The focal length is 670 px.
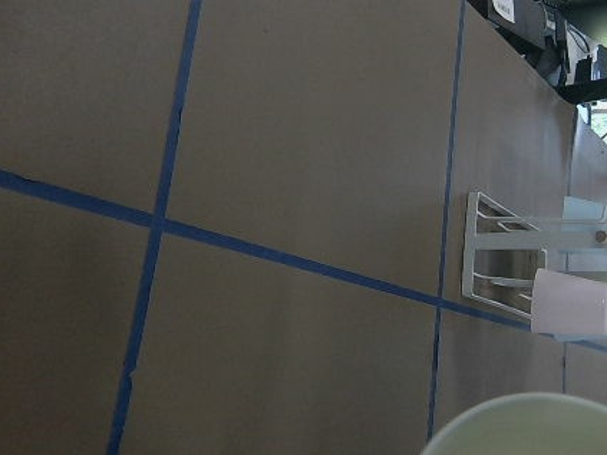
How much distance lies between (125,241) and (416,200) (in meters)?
0.37

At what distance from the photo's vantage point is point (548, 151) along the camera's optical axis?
1.04 meters

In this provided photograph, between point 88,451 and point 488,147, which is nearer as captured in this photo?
point 88,451

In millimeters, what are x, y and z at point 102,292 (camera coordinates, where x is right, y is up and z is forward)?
(-128, -41, 443)

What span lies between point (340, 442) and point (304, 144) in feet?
0.89

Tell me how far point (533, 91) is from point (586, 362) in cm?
47.2

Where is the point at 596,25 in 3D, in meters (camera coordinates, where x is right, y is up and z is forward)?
(0.502, 0.347, 1.094)

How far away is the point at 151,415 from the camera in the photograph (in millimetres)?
467

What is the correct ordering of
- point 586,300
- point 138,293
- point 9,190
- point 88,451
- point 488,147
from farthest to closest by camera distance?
1. point 488,147
2. point 586,300
3. point 138,293
4. point 88,451
5. point 9,190

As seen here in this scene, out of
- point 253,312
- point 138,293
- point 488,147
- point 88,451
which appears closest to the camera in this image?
point 88,451

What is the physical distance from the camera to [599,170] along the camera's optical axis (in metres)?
1.23

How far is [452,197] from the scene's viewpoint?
795mm

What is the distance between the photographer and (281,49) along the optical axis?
57.8 centimetres

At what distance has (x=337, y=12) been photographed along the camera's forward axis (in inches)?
25.17

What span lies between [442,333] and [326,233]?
23.4 cm

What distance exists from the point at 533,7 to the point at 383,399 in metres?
0.78

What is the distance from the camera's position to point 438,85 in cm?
78.1

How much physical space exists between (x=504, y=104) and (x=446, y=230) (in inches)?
9.98

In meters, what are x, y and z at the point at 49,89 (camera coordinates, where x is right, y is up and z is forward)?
(-0.156, 0.085, 0.420)

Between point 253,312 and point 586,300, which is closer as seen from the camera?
point 253,312

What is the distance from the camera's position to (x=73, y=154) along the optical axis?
43.1cm

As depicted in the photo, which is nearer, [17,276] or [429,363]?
[17,276]

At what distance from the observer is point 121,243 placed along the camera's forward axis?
45.3 centimetres
